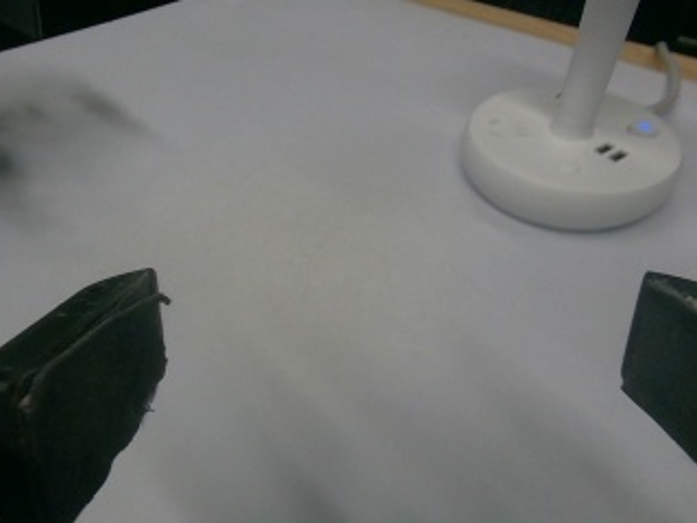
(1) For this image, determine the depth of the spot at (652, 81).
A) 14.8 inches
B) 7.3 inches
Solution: A
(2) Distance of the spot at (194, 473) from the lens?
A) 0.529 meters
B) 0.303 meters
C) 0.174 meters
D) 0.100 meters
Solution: C
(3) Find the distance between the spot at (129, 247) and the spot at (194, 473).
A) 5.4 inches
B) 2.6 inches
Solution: A
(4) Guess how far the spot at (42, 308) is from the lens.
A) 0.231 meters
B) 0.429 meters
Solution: A
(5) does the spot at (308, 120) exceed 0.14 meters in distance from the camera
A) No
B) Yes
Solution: B
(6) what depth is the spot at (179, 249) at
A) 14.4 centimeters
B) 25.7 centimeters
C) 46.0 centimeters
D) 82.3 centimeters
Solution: B
